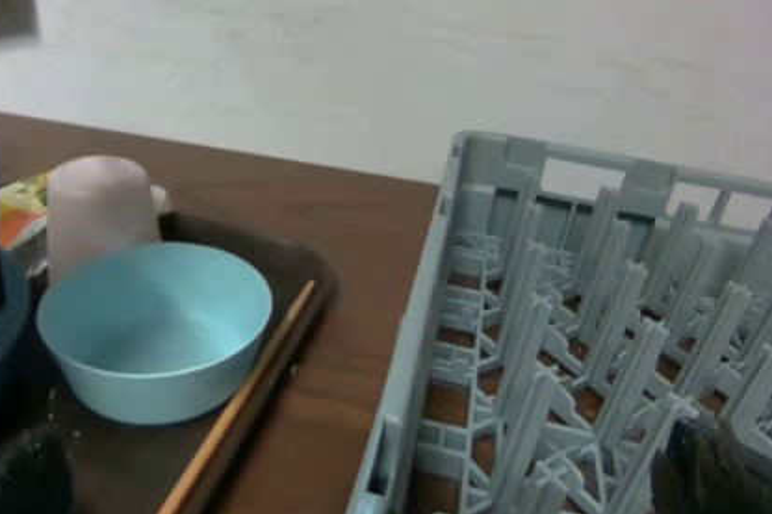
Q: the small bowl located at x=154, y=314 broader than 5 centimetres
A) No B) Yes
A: B)
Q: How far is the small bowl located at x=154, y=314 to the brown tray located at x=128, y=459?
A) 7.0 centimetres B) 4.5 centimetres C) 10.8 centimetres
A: C)
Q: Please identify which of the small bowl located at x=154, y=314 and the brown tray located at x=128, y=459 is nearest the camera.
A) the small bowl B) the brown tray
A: B)
